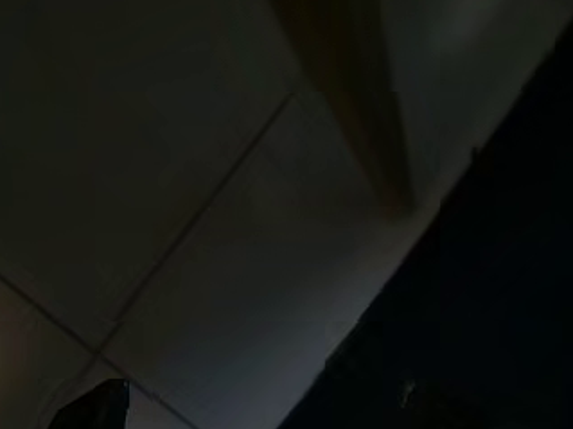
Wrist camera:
The camera is separated from the surface at (x=347, y=419) by 546 millimeters.
Measured in 3D, the distance from the surface at (x=277, y=273) to the surface at (x=65, y=270) is 182 millimeters.
Taking depth into account, the surface at (x=536, y=349) and the surface at (x=331, y=268) are 161 millimeters apart.
Measured from the camera, the surface at (x=331, y=268) is 585 millimeters away.
Between the surface at (x=536, y=349) and the surface at (x=243, y=140), the object deeper in the scene is the surface at (x=243, y=140).
The surface at (x=394, y=349) lies at roughly 559 millimeters from the camera.
